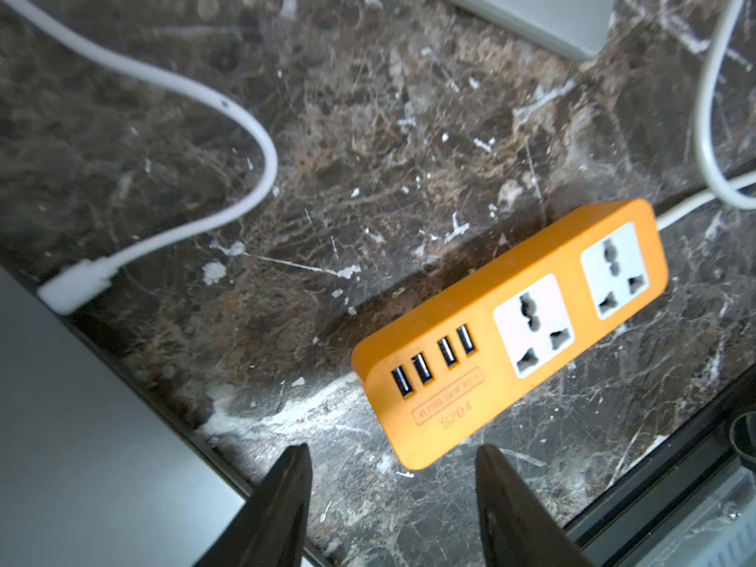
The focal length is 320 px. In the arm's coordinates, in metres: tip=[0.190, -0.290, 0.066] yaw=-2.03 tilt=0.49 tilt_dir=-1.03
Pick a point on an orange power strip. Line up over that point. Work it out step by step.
Orange power strip: pixel (461, 357)
Going straight down, the gripper lands at: (355, 388)
Gap right in the image ~ 0.039 m
Gap up in the image ~ 0.020 m
Image right, in the arm's axes = (cos(yaw), sin(yaw)) = (cos(-2.03), sin(-2.03)) = (-0.443, -0.896)
Image up, in the arm's axes = (-sin(yaw), cos(yaw)) = (0.896, -0.443)
Move = gap right * image right + gap up * image up = 0.039 * (-0.443, -0.896) + 0.020 * (0.896, -0.443) = (0.001, -0.044) m
Target = tip + move = (0.190, -0.290) + (0.001, -0.044) = (0.191, -0.334) m
Length of the move = sqrt(0.001**2 + (-0.044)**2) = 0.044 m
Lined up before the move (within 0.02 m)? 0.044 >= 0.02, so no
